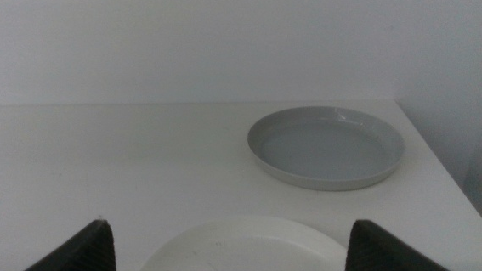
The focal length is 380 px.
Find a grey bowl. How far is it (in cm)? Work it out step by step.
Location: (325, 147)
Edge pixels: (250, 148), (404, 148)
Size in pixels = 404 − 250 = 154 px
Physical size ≈ 18.3 cm
Depth = focal length × physical size ÷ size in pixels = 380 × 18.3 ÷ 154 = 45.2 cm
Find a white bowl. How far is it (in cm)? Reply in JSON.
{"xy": [235, 259], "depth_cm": 33.9}
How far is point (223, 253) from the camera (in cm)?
34.5
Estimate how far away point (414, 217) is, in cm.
37.9
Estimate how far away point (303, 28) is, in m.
0.574
